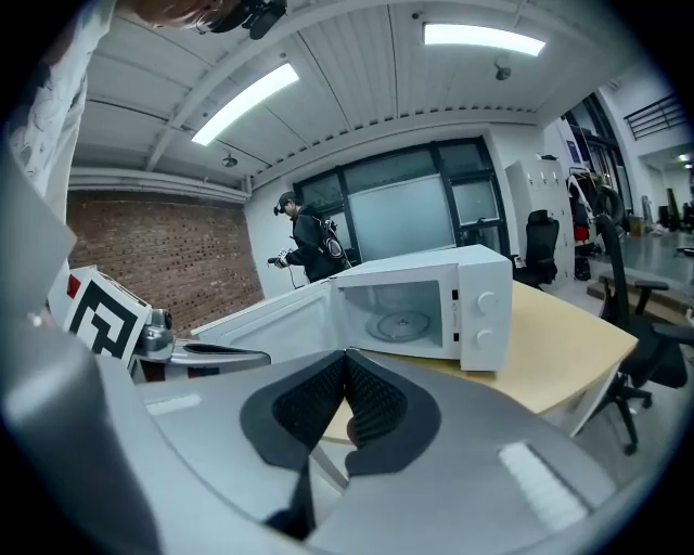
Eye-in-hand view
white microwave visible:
yes
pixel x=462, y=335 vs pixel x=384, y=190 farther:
pixel x=384, y=190
